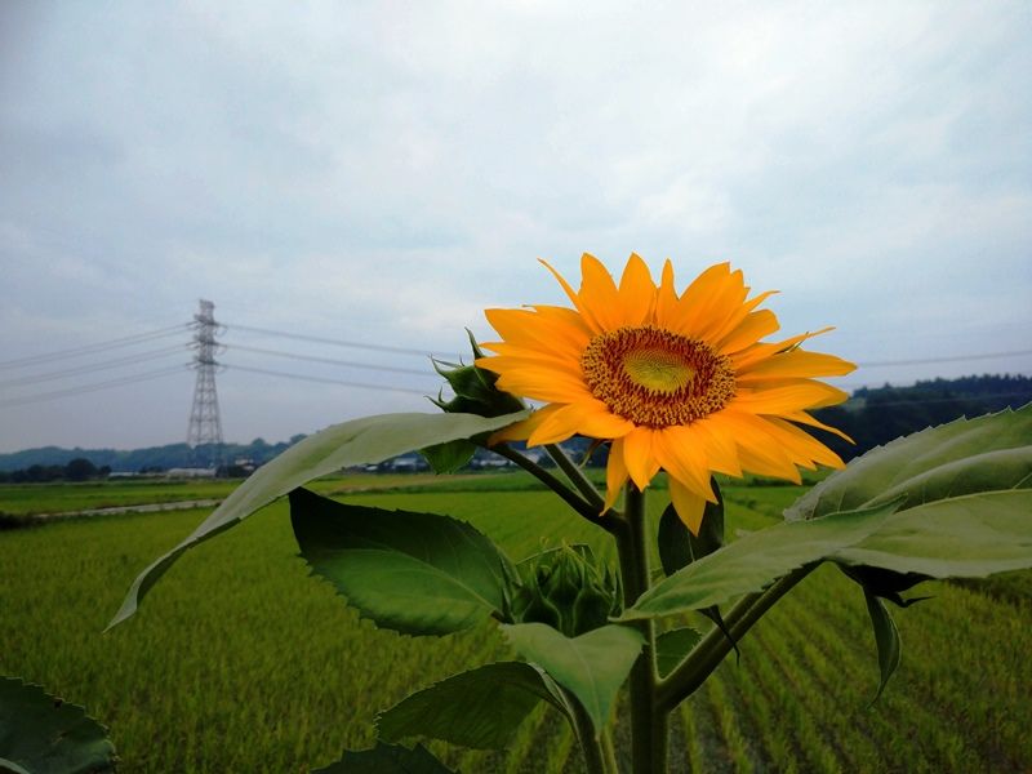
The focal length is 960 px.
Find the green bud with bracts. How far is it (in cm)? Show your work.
Position in the image: (566, 591)
Opposite edges: (516, 590), (621, 594)
Apparent size = sqrt((621 - 516)**2 + (594 - 590)**2) = 105 px
True size ~ 4.0 cm
Depth = focal length * true size / apparent size = 960 * 4.0 / 105 = 36.6 cm
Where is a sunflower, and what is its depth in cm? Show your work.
Position in the image: (667, 381)
Opposite edges: (484, 345), (848, 437)
Apparent size = sqrt((848 - 484)**2 + (437 - 345)**2) = 375 px
True size ~ 15.4 cm
Depth = focal length * true size / apparent size = 960 * 15.4 / 375 = 39.4 cm
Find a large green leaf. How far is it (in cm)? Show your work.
Position in the image: (314, 466)
Opposite edges: (109, 625), (526, 412)
Apparent size = sqrt((526 - 109)**2 + (625 - 412)**2) = 468 px
True size ~ 16.0 cm
Depth = focal length * true size / apparent size = 960 * 16.0 / 468 = 32.8 cm
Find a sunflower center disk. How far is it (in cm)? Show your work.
Position in the image: (657, 376)
Opposite edges: (581, 361), (733, 390)
Apparent size = sqrt((733 - 581)**2 + (390 - 361)**2) = 155 px
True size ~ 6.6 cm
Depth = focal length * true size / apparent size = 960 * 6.6 / 155 = 40.9 cm
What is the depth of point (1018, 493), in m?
0.357
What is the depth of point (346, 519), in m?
0.364
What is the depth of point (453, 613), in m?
0.359
